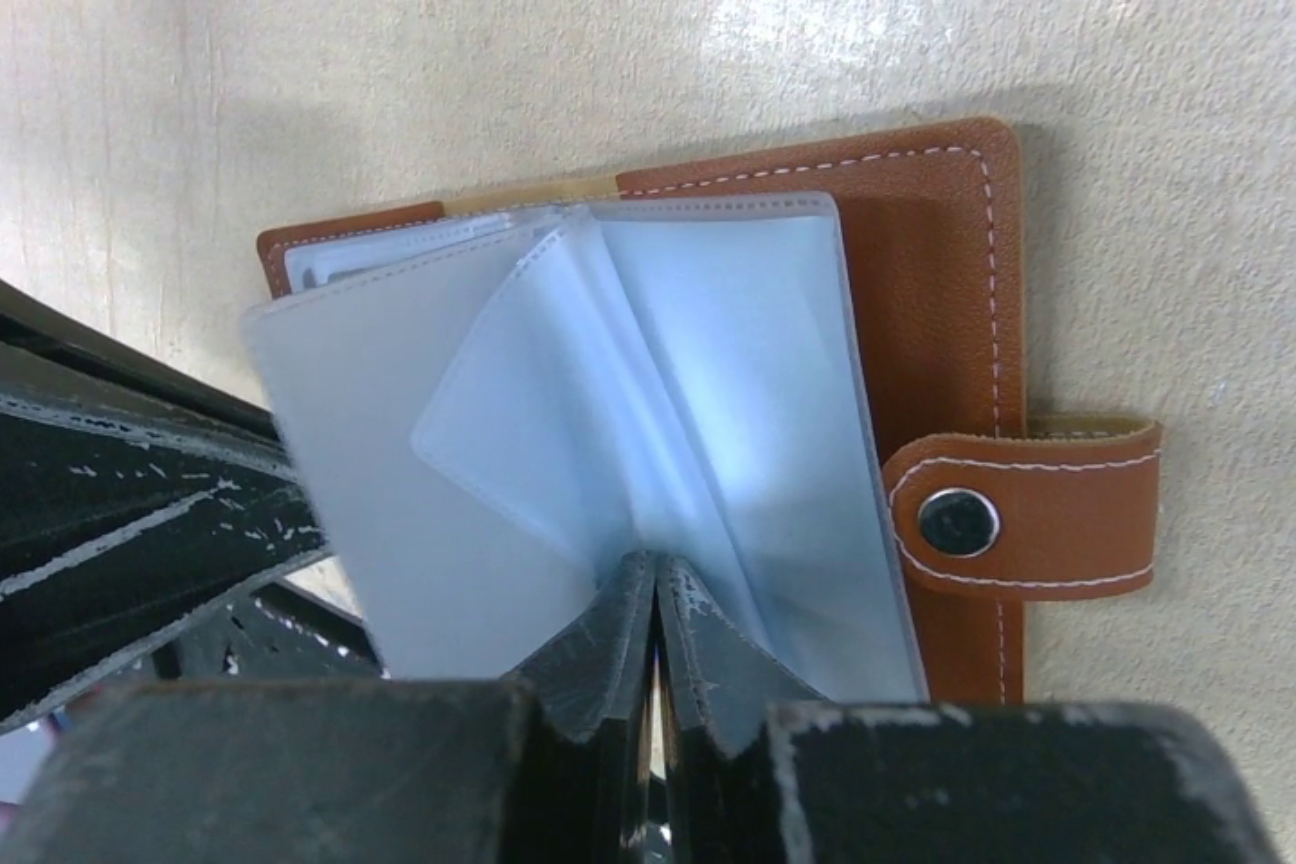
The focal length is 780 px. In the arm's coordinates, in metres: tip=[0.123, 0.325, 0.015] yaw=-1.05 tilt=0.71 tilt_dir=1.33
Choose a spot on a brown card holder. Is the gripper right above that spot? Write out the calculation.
Brown card holder: at (1023, 494)
Where the gripper would land: (673, 565)
Gap right in the image ≈ 0.062 m
Gap up in the image ≈ 0.037 m
Image right, in the arm's axes = (cos(yaw), sin(yaw)) = (cos(-1.05), sin(-1.05)) = (0.498, -0.867)
Image up, in the arm's axes = (-sin(yaw), cos(yaw)) = (0.867, 0.498)
Move = gap right · image right + gap up · image up = 0.062 · (0.498, -0.867) + 0.037 · (0.867, 0.498) = (0.063, -0.035) m
Target = tip + move = (0.123, 0.325) + (0.063, -0.035) = (0.186, 0.290) m
Distance to move = √(0.063² + (-0.035)²) = 0.072 m
Lined up (within 0.02 m)? 0.072 ≥ 0.02, so no
